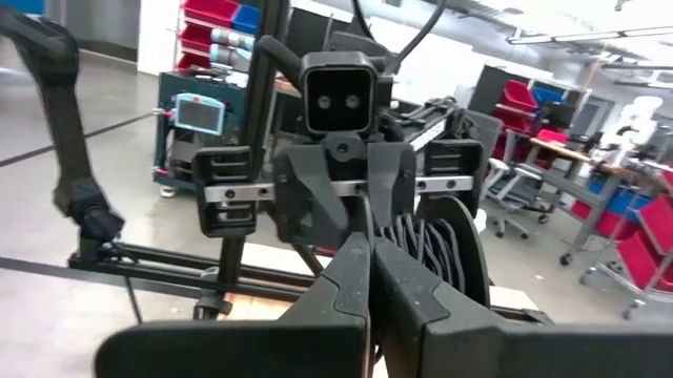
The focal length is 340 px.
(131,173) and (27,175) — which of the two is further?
(131,173)

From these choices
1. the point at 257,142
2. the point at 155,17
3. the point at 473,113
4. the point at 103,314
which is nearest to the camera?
the point at 257,142

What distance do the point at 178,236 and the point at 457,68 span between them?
13.836 ft

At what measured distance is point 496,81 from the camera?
4445 millimetres

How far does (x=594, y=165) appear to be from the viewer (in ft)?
9.692

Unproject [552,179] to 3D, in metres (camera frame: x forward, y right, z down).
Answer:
(3.430, 2.178, -0.123)

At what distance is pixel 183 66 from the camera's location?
3889mm

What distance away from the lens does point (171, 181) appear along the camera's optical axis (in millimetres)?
2423

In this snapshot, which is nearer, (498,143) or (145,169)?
(145,169)

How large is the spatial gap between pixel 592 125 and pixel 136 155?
5.657 m

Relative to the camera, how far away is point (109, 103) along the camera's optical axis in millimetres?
4144

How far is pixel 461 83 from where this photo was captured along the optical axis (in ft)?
15.557

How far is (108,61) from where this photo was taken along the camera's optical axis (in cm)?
534.9

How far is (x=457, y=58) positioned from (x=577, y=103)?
67.15 inches

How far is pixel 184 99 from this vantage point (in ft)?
6.995

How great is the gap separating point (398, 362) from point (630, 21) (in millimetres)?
5909

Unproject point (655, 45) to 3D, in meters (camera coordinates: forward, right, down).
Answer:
(4.343, 4.079, -1.872)

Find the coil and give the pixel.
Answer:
[436, 247]
